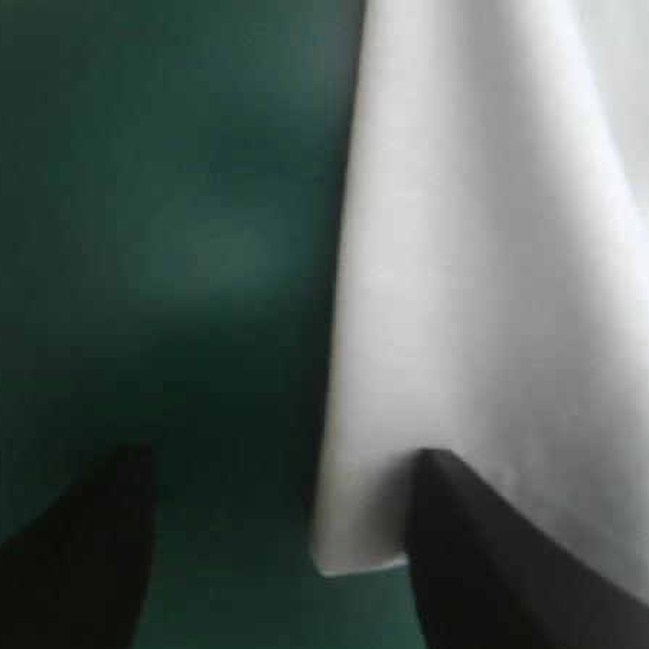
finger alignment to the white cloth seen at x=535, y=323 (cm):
right: 4.1, up: 3.0
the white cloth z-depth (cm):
11.8
